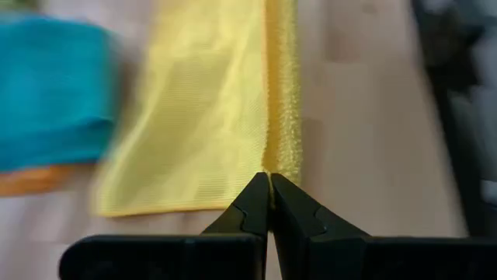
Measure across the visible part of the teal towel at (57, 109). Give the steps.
Actual size ≈ 15.3 cm
Edges: (57, 20), (57, 163)
Size in pixels = 163 − 20 = 143 px
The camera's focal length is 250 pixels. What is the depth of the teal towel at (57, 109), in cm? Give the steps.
Depth = focal length × actual size ÷ size in pixels = 250 × 15.3 ÷ 143 = 26.7 cm
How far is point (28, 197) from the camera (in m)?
0.258
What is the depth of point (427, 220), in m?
0.206
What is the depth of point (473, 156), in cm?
22.2
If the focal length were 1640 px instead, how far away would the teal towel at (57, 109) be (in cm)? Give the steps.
Depth = focal length × actual size ÷ size in pixels = 1640 × 15.3 ÷ 143 = 175.5 cm
